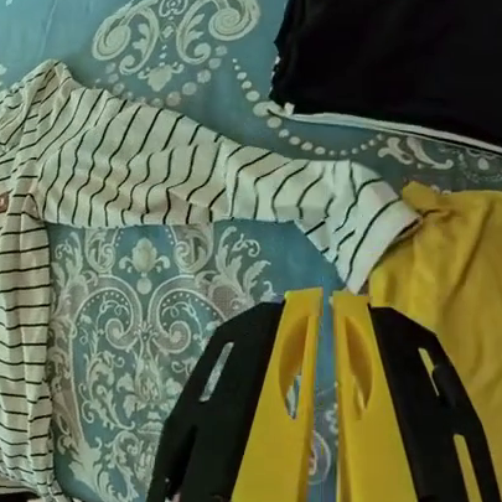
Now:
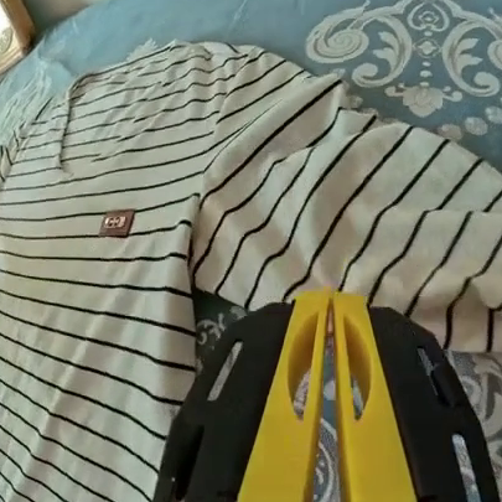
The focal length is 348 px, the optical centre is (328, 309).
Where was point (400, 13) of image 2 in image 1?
[155, 2]
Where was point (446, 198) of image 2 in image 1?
[165, 143]
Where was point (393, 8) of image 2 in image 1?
out of view
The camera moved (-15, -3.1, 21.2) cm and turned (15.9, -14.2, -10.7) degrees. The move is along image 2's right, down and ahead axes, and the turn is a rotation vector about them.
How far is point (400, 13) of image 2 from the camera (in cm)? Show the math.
Match in image 1: (155, 2)
Lens distortion: too large to triangulate
Estimated depth ≈ 30.5 cm
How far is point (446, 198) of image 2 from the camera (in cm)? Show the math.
Match in image 1: (165, 143)
Lens distortion: too large to triangulate
Estimated depth ≈ 23.0 cm
